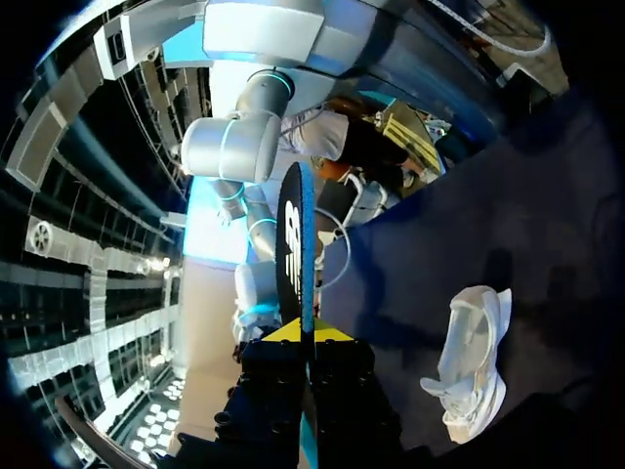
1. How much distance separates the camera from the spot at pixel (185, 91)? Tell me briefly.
The spot at pixel (185, 91) lies at roughly 455.5cm from the camera.
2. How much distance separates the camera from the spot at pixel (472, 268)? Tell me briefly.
The spot at pixel (472, 268) lies at roughly 30.2cm from the camera.
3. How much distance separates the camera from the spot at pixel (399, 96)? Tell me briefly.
The spot at pixel (399, 96) lies at roughly 52.6cm from the camera.
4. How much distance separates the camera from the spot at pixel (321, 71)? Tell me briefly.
The spot at pixel (321, 71) lies at roughly 38.2cm from the camera.
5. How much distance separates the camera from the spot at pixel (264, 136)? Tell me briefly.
The spot at pixel (264, 136) lies at roughly 31.9cm from the camera.
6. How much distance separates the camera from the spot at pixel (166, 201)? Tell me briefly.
The spot at pixel (166, 201) lies at roughly 573.2cm from the camera.
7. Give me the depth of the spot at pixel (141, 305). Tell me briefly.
The range from the camera to the spot at pixel (141, 305) is 460.8cm.
